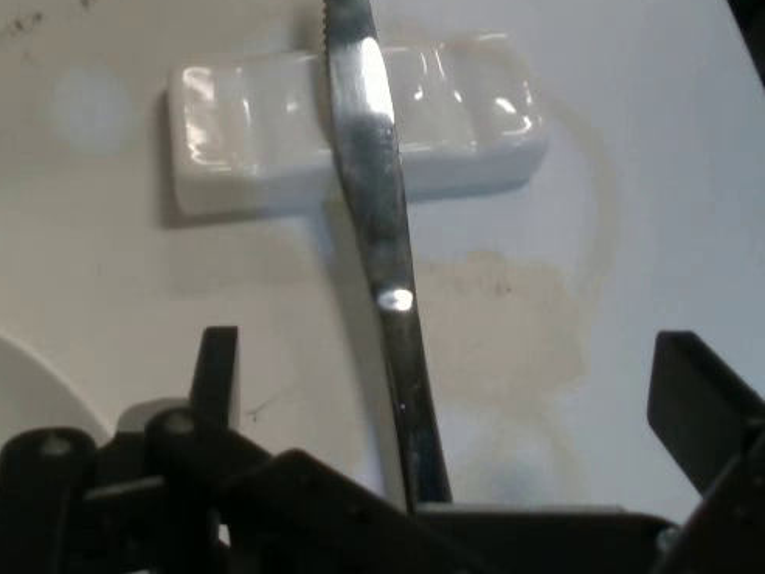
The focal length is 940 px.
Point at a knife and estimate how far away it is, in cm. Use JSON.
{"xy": [366, 148], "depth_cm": 24.2}
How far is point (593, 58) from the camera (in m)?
0.286
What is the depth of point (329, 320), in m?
0.247
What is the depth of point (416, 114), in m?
0.251
